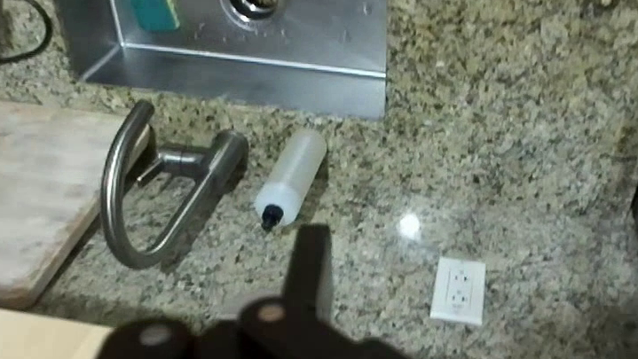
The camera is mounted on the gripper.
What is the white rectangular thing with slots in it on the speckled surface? It is an electrical outlet with a white cover plate.
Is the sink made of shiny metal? Yes, it looks like stainless steel.
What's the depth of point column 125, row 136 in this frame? ~76.9 cm
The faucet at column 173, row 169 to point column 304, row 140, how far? ~21.8 cm
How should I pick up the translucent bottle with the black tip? Grip it gently around the body, without squeezing.
